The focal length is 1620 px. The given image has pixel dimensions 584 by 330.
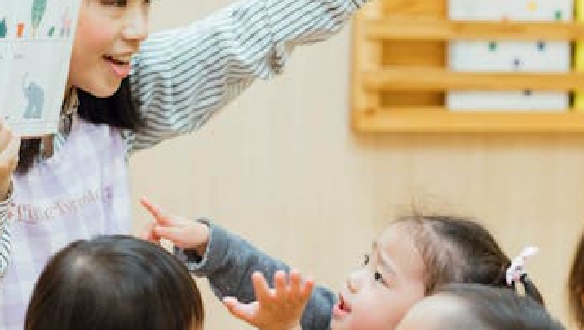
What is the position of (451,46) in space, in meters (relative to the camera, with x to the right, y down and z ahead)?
(0.39, -0.29, 4.01)

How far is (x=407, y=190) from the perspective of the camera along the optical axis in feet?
13.3

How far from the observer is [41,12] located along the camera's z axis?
2008 mm

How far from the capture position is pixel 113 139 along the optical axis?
2263 mm

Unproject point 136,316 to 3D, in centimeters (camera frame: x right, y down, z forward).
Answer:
(-17, 16, 178)

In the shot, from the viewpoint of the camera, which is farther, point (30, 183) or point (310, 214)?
point (310, 214)

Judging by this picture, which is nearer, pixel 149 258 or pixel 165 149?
pixel 149 258

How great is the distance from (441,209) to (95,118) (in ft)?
6.25

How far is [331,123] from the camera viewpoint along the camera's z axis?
4.01 m

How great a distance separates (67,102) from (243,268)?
12.9 inches

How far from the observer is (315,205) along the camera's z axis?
402cm

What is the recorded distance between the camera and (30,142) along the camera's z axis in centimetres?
213

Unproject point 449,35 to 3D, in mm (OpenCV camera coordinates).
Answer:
(386, -318, 3960)

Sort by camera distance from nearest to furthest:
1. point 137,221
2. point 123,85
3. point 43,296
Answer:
point 43,296 < point 123,85 < point 137,221

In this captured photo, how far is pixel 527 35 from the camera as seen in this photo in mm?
3983

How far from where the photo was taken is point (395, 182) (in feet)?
13.3

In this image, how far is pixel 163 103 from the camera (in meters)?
2.33

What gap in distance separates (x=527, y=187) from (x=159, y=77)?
6.42 feet

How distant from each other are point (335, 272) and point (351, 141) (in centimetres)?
33

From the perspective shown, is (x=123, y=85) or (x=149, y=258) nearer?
(x=149, y=258)

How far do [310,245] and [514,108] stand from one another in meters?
0.61

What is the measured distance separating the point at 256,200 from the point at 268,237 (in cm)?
10

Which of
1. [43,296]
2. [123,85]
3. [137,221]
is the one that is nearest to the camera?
[43,296]
